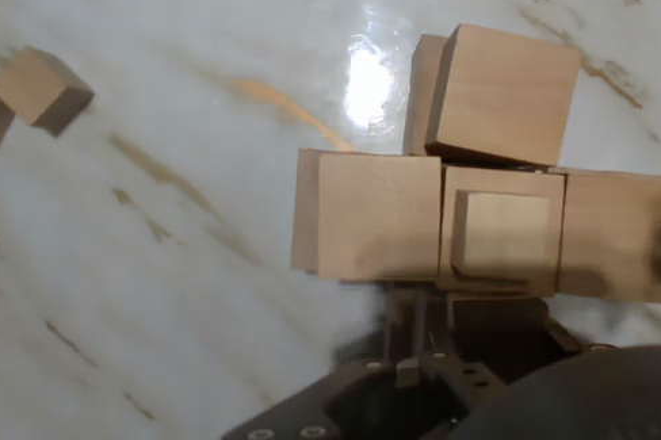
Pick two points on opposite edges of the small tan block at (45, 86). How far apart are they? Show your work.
True span ≈ 3.4 cm
Edge pixels: (18, 114), (65, 67)
Span in the image = √((65 − 18)² + (114 − 67)²) = 66 px
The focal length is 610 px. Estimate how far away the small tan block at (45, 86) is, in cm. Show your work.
Depth = focal length × true span ÷ span in the image = 610 × 3.4 ÷ 66 = 31.4 cm
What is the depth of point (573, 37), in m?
0.351
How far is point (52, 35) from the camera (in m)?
0.342
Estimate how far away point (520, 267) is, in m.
0.217
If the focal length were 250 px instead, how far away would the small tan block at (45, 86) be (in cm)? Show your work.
Depth = focal length × true span ÷ span in the image = 250 × 3.4 ÷ 66 = 12.9 cm
